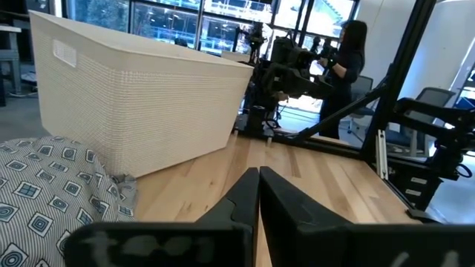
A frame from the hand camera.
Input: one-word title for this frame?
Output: Workbench
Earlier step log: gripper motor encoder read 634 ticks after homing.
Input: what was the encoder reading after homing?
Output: 634 ticks
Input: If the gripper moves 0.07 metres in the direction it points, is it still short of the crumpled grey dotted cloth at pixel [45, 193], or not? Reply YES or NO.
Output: YES
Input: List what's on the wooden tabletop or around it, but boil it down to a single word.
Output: Items
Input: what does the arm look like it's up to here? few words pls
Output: Probably handling the patterned cloth
